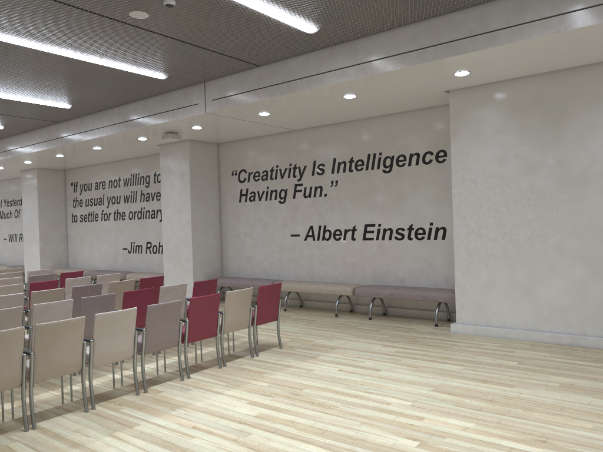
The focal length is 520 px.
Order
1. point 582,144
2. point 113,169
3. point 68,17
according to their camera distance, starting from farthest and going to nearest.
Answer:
point 113,169 → point 582,144 → point 68,17

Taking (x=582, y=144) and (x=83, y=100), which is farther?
(x=83, y=100)

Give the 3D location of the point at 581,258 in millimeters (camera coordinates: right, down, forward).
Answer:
(3517, 404, 6559)

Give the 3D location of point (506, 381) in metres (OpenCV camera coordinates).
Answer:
(2.07, 1.57, 5.29)

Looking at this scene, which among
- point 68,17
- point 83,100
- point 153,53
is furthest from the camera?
point 83,100

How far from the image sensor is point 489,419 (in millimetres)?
4302

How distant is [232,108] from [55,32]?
2778mm

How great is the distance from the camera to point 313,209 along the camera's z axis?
33.3ft

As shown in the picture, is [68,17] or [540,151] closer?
[68,17]

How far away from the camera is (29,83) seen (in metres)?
8.21

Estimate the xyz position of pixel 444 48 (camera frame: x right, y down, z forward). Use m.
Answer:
(1.64, -2.04, 5.99)

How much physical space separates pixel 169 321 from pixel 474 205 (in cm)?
446

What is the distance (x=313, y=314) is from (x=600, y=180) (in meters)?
5.08

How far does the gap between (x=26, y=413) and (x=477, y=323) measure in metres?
5.67

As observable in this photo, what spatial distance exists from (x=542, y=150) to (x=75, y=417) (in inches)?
244

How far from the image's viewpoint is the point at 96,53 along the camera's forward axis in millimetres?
6938

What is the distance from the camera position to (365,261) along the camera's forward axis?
9463 millimetres

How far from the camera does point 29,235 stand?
15.6 m

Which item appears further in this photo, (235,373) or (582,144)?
(582,144)

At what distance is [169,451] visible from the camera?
3.89 m

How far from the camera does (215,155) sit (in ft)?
38.3

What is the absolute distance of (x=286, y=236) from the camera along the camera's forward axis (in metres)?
10.6

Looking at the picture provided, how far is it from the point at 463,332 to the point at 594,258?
1.99 meters
